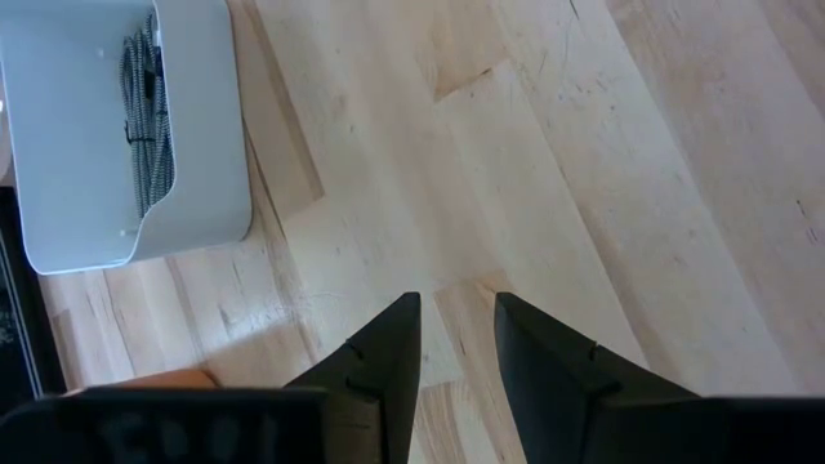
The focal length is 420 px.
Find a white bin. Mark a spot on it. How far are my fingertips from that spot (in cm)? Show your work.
Where the fingertips would meet: pixel (455, 308), depth ≈ 11.0 cm
White bin: pixel (61, 34), depth ≈ 30.1 cm
Ahead = object depth − fingertip depth = 30.1 − 11.0 = 19.1 cm
Right of the fingertips ≈ -26.9 cm
Down from the fingertips ≈ -16.6 cm
Total distance = √(ahead² + right² + down²) = √(19.1² + (-26.9)² + (-16.6)²) = 36.9 cm
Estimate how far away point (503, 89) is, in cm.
20.4
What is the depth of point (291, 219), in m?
0.274
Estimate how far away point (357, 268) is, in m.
0.252
